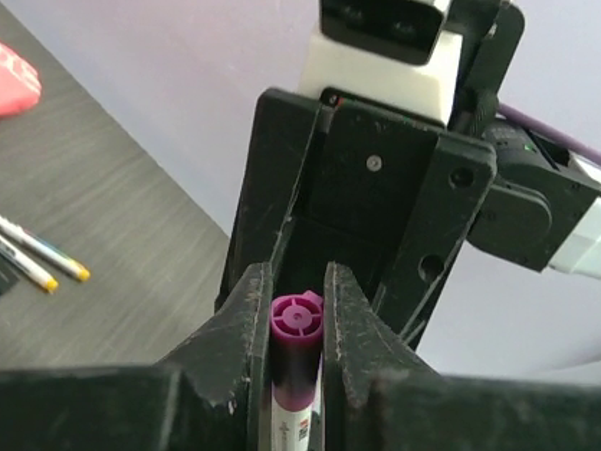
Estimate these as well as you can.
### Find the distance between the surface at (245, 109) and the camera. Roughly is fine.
27 inches.

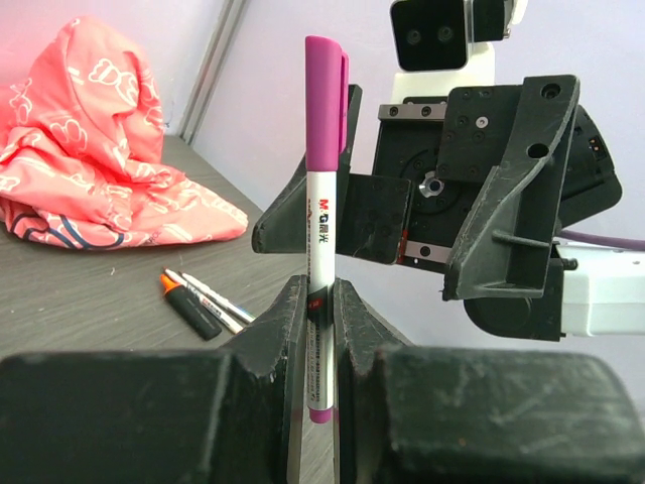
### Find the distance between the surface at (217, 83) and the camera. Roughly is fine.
32 inches.

